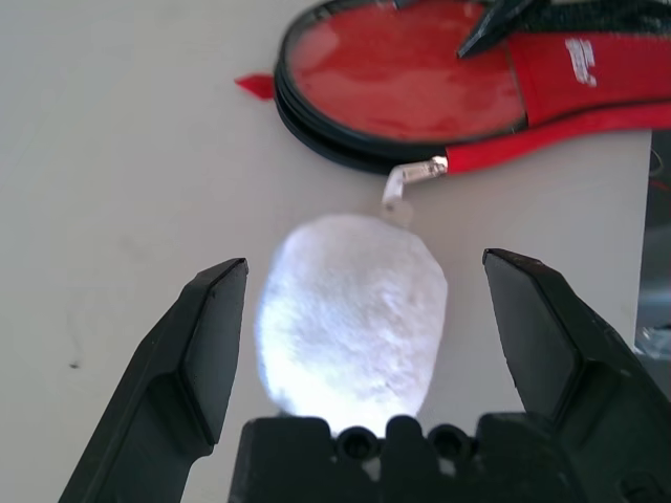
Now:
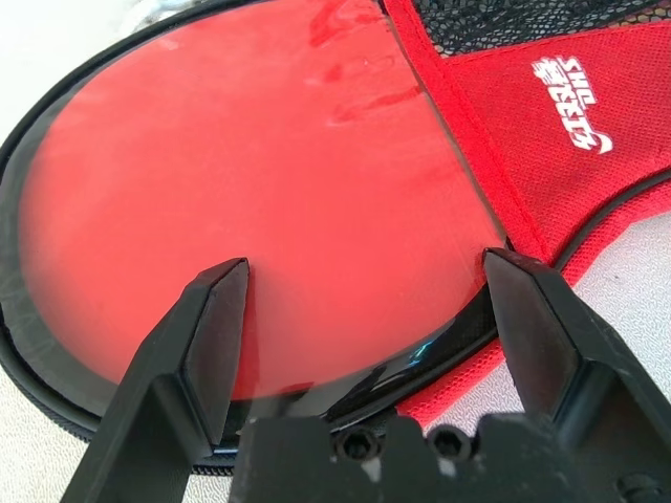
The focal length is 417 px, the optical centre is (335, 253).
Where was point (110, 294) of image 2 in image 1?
[327, 107]
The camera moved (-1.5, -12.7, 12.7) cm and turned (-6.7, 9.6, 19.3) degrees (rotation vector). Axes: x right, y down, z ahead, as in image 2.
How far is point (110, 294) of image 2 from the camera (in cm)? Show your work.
Match in image 1: (327, 107)
Lens distortion: small
Corrected for the turn = (327, 107) rotated by (6.7, -9.6, -19.3) degrees = (195, 70)
Disparity in y = 70 − 294 = -224 px
Pixels from centre = 70 − 253 = -183 px
Depth = (focal length × move down − pixels from centre × move ahead) / disparity = (417 × (-12.7) − (-183) × 12.7) / (-224) = (-5295.9 − (-2324.1)) / (-224) = -2971.8 / (-224) = 13.3 cm
